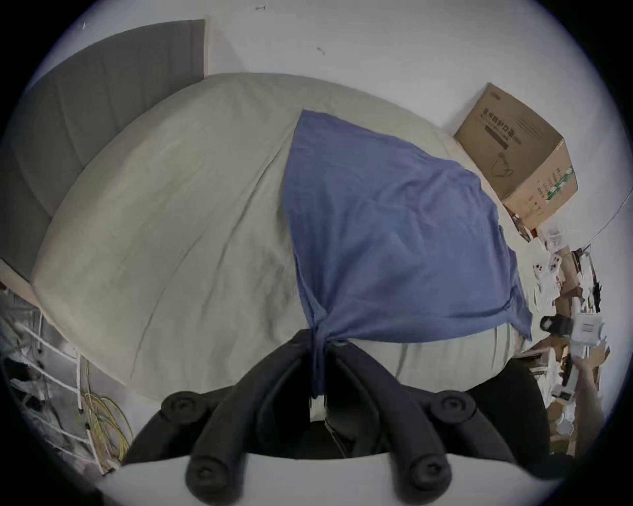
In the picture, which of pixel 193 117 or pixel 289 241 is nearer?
pixel 289 241

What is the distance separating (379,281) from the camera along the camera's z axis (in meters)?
0.204

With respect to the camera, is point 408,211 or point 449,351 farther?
point 408,211

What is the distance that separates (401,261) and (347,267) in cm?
7.7

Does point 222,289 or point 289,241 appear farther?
point 289,241

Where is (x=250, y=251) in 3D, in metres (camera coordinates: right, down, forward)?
(-0.070, -0.003, 0.191)

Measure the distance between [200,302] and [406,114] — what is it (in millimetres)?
1039

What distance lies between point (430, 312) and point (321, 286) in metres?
0.144

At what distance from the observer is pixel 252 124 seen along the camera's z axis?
0.318 meters

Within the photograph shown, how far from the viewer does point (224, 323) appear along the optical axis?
0.152 m

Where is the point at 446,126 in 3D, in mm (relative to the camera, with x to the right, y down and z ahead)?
(801, -794, 796)

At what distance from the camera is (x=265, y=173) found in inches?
9.90

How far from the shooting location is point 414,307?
0.199 meters

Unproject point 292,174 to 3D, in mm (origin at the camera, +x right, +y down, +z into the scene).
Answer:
(-37, -119, 262)

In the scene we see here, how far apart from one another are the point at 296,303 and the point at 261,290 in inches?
1.44

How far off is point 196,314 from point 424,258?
28.7 centimetres

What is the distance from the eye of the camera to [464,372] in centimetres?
17.6

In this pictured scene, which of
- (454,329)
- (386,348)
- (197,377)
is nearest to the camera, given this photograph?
(197,377)

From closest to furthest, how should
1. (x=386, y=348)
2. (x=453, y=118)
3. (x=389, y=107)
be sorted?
(x=386, y=348), (x=389, y=107), (x=453, y=118)

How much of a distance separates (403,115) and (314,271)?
0.892 meters

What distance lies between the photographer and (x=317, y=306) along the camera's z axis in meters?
0.175

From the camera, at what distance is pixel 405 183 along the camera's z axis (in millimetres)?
317

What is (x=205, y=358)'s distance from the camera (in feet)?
0.433
